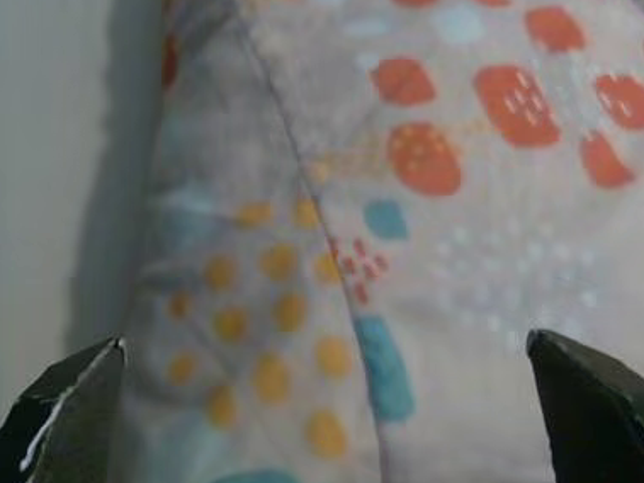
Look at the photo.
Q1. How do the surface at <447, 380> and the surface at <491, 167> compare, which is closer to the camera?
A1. surface at <447, 380>

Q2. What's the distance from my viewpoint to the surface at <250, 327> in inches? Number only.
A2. 9.6

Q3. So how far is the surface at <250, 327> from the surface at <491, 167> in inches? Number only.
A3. 4.5

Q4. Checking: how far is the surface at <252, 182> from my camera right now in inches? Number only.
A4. 11.2

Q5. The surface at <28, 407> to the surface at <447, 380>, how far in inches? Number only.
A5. 6.4

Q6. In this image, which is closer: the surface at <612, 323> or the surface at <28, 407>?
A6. surface at <28, 407>

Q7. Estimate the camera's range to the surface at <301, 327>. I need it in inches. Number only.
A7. 9.3

